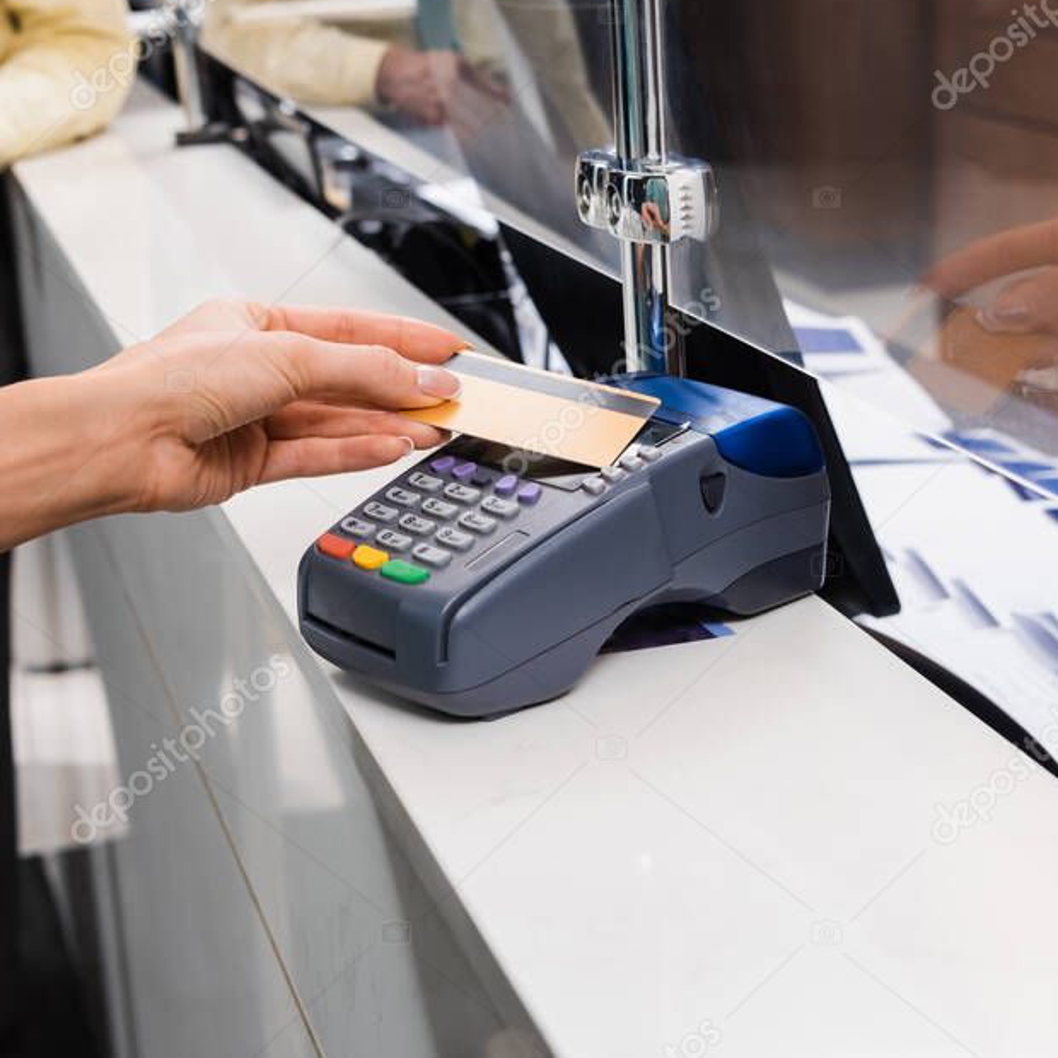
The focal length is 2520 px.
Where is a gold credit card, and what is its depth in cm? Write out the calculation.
Pixel: (538, 410)
Edges: (403, 412), (644, 425)
Size in pixels = √((644 − 403)² + (425 − 412)²) = 241 px
Real size ≈ 7.9 cm
Depth = focal length × real size ÷ size in pixels = 2520 × 7.9 ÷ 241 = 82.6 cm
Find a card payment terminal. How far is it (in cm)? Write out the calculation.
Pixel: (567, 550)
Edges: (304, 633), (823, 466)
Size in pixels = √((823 − 304)² + (633 − 466)²) = 545 px
Real size ≈ 17.2 cm
Depth = focal length × real size ÷ size in pixels = 2520 × 17.2 ÷ 545 = 79.5 cm
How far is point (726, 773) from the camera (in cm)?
75.4
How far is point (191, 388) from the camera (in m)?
0.86
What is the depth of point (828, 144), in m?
0.81
